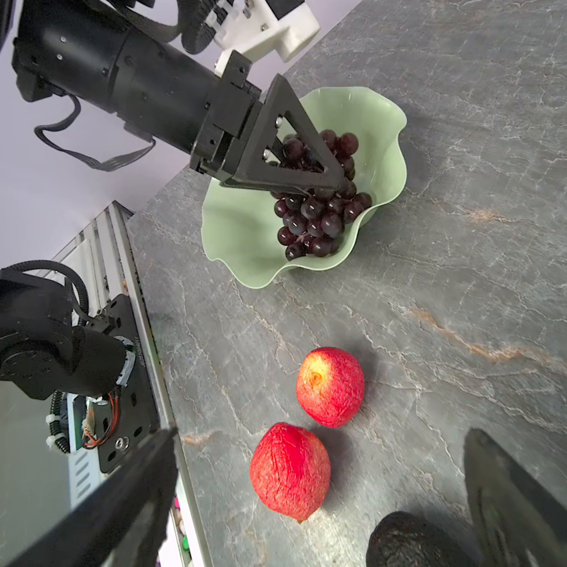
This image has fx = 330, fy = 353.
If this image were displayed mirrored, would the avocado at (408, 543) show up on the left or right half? left
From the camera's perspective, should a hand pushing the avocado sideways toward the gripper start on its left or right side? right
